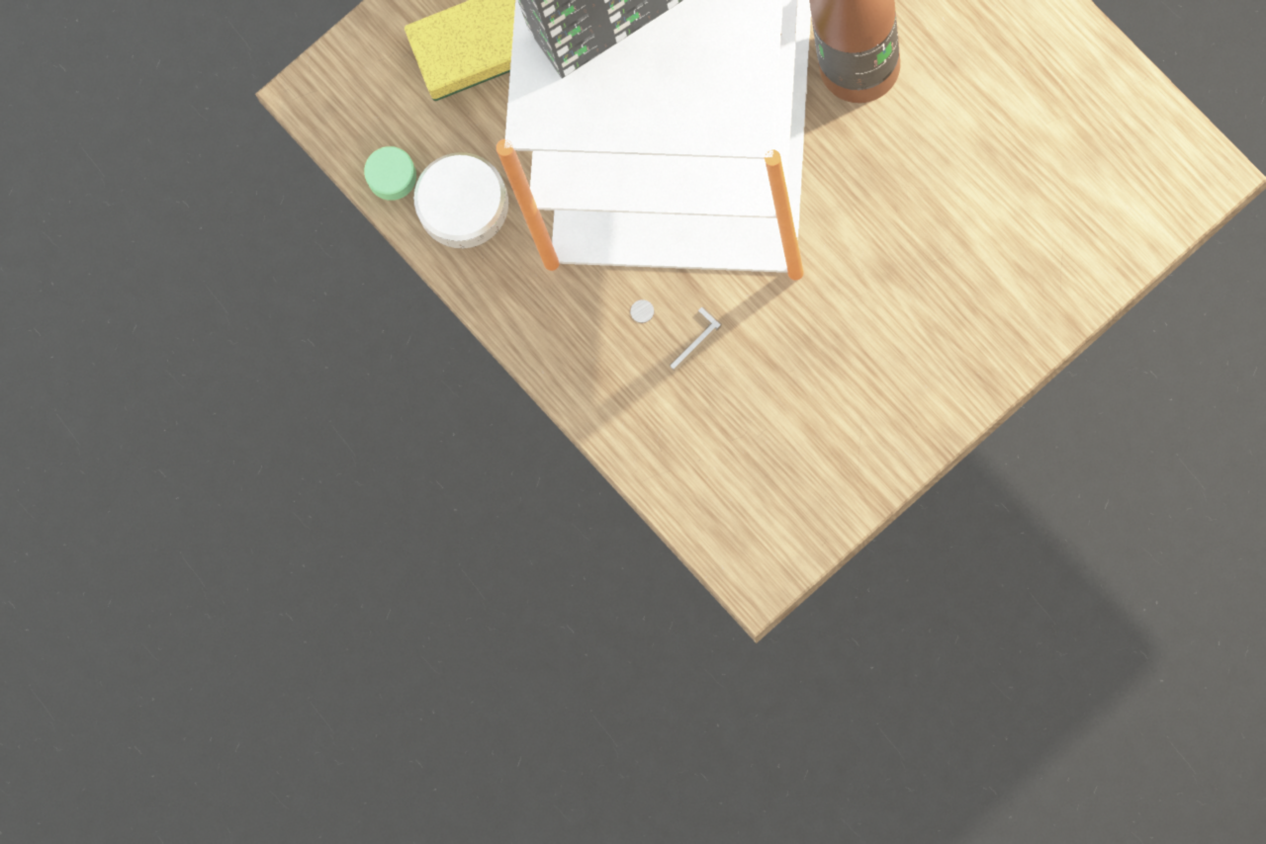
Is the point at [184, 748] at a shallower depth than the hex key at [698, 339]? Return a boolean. false
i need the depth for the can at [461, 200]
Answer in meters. 4.02
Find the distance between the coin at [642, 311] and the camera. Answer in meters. 4.01
